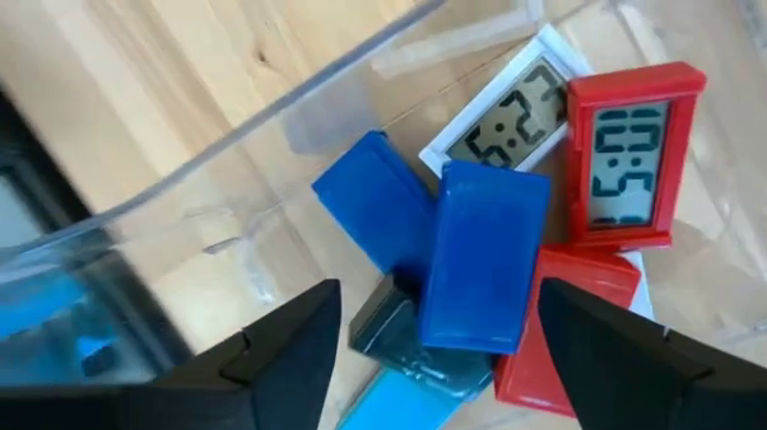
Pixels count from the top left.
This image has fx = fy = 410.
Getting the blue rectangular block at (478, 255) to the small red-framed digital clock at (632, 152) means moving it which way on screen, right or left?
right
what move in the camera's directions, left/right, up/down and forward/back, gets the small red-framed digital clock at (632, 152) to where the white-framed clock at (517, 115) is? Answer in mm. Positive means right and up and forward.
[-34, 16, 14]
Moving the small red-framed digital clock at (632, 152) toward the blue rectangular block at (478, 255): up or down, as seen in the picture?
down
